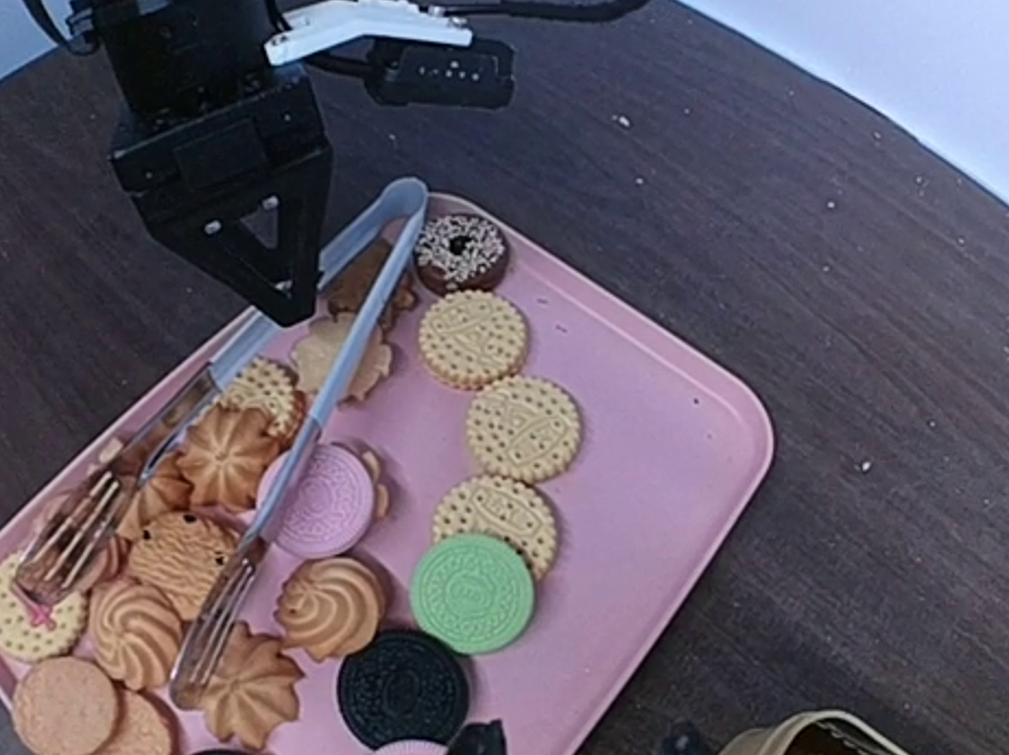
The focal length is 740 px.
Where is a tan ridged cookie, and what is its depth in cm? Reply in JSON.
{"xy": [472, 330], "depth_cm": 32.2}
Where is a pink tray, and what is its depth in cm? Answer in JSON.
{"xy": [675, 450], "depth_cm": 31.6}
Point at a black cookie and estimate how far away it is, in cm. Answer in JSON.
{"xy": [405, 690], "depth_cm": 23.2}
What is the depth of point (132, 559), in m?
0.228
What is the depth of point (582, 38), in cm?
49.2
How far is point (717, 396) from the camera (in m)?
0.333
